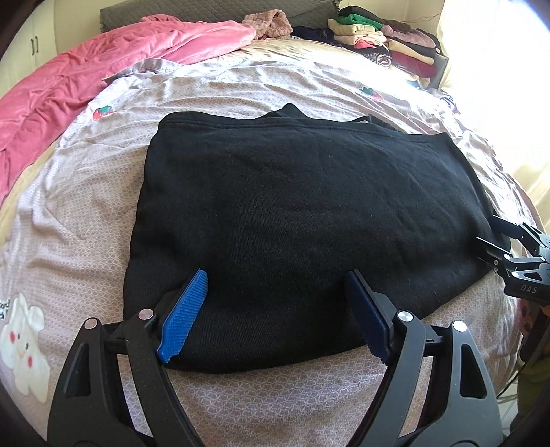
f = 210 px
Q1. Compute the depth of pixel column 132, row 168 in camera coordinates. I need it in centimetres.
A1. 17.6 cm.

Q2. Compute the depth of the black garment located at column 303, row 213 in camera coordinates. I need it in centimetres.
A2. 13.1 cm.

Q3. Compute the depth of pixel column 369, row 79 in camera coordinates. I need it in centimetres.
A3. 49.9 cm.

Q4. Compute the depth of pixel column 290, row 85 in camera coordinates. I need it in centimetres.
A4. 32.5 cm.

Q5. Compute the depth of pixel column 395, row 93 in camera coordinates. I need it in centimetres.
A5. 44.7 cm.

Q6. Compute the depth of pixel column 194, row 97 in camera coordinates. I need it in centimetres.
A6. 27.1 cm.

